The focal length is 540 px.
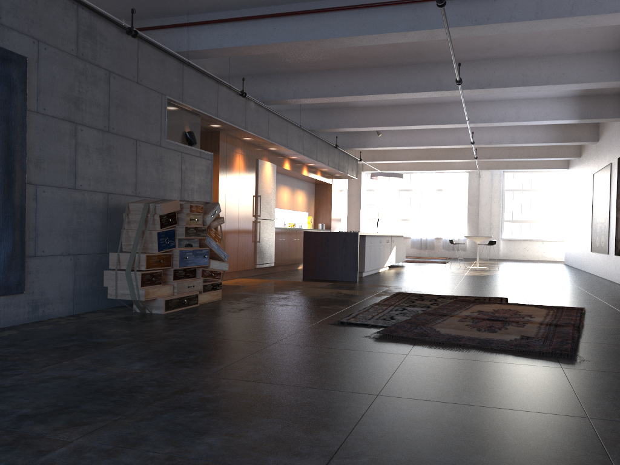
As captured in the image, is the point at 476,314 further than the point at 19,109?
Yes

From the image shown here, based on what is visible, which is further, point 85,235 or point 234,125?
point 234,125

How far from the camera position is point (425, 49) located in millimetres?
8794

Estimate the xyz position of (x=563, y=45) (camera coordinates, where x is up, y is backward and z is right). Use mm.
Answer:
(3135, -8467, 3638)

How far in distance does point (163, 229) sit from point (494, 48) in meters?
6.00

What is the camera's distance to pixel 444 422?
2.64m

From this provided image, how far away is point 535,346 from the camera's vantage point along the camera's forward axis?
4399 mm

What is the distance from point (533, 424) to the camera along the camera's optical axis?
2631 mm

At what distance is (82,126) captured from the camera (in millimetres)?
5757

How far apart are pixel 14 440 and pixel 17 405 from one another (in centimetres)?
52

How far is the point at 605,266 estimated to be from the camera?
1266 centimetres

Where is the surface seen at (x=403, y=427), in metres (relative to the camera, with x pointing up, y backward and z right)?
(-0.87, -2.55, 0.34)

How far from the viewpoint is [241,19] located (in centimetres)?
725

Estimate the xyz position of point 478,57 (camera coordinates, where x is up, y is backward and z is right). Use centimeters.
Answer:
(317, -913, 248)

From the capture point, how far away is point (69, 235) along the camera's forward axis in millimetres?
5616

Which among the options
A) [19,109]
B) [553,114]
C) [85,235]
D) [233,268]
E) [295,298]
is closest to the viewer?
[19,109]

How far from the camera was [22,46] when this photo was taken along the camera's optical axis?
500 centimetres

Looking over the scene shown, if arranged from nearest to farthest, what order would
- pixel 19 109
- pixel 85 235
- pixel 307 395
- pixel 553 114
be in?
1. pixel 307 395
2. pixel 19 109
3. pixel 85 235
4. pixel 553 114

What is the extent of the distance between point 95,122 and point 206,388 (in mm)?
4045

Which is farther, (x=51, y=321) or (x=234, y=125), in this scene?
(x=234, y=125)

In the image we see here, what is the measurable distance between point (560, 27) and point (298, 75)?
200 inches

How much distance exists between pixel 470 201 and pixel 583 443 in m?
21.5

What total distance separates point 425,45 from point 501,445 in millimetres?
7490
